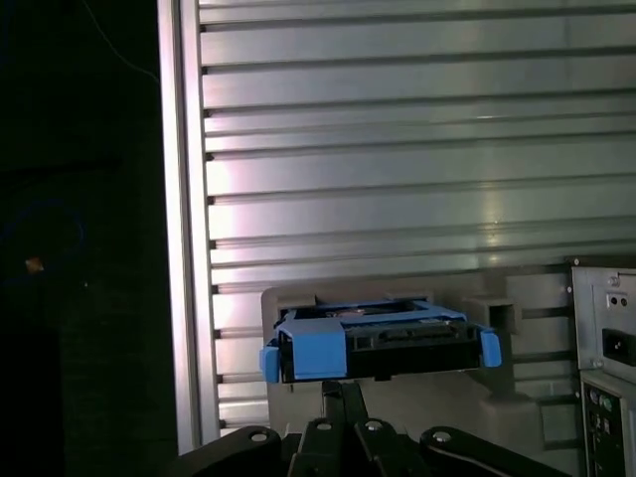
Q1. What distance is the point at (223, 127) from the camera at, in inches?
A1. 13.9in

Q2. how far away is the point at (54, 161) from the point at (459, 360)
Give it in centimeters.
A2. 133.9cm

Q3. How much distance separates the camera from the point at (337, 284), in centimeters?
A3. 34.4cm

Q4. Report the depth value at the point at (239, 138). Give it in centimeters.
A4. 35.4cm

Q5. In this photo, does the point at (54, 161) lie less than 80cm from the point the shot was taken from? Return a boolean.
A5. False

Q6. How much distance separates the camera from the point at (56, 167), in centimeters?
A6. 114.6cm

